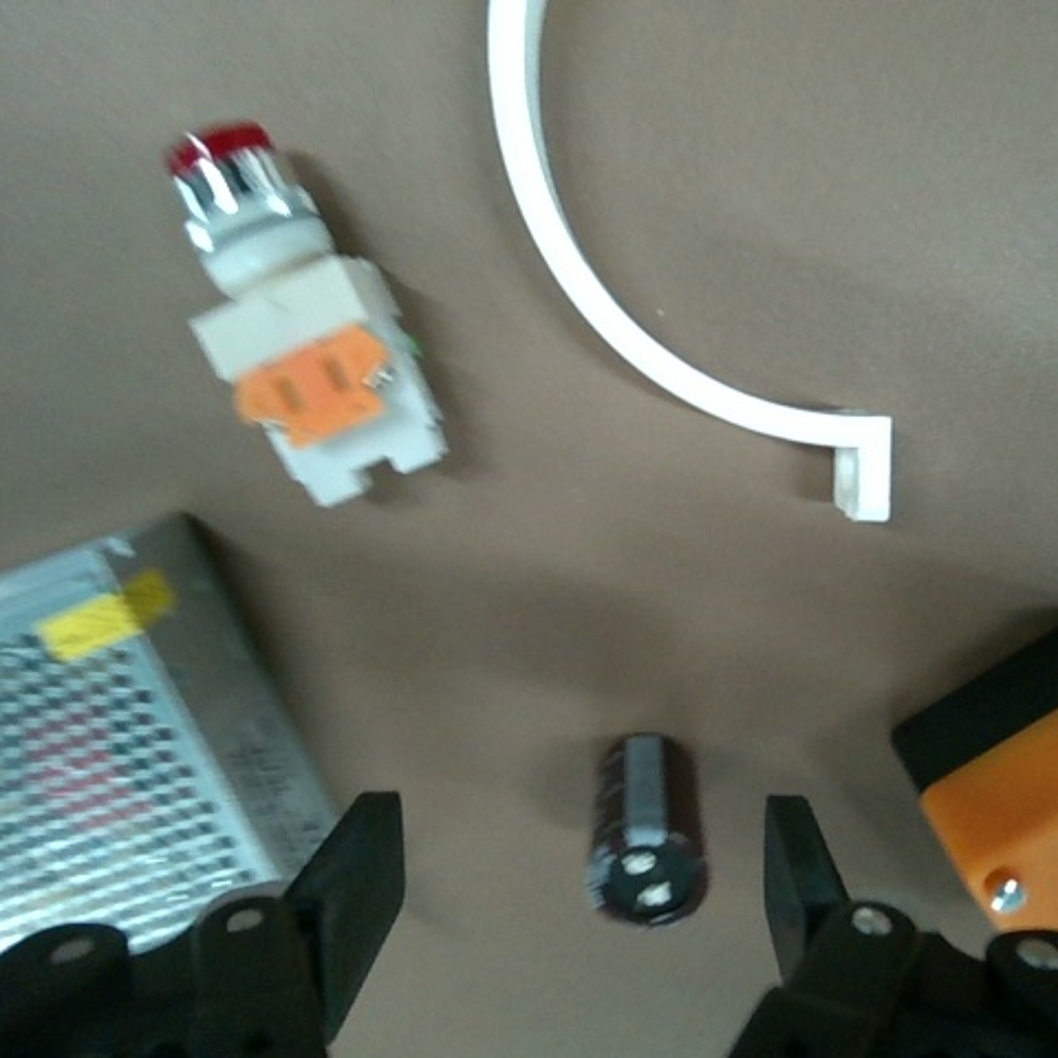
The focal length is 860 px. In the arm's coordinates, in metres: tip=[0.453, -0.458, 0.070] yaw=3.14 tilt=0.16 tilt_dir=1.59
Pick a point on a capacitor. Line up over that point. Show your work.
Capacitor: at (651, 827)
Where the gripper would land: (596, 692)
Offset right in the picture ≈ 0.014 m
Offset up in the picture ≈ -0.013 m
Picture right, in the arm's axes = (cos(yaw), sin(yaw)) = (cos(3.14), sin(3.14)) = (-1.000, 0.002)
Picture up, in the arm's axes = (-sin(yaw), cos(yaw)) = (-0.002, -1.000)
Move = offset right × picture right + offset up × picture up = 0.014 × (-1.000, 0.002) + (-0.013) × (-0.002, -1.000) = (-0.014, 0.013) m
Target = tip + move = (0.453, -0.458) + (-0.014, 0.013) = (0.439, -0.445) m
Length of the move = √((-0.014)² + 0.013²) = 0.019 m
Lined up before moving (within 0.02 m)? 0.019 < 0.02, so yes
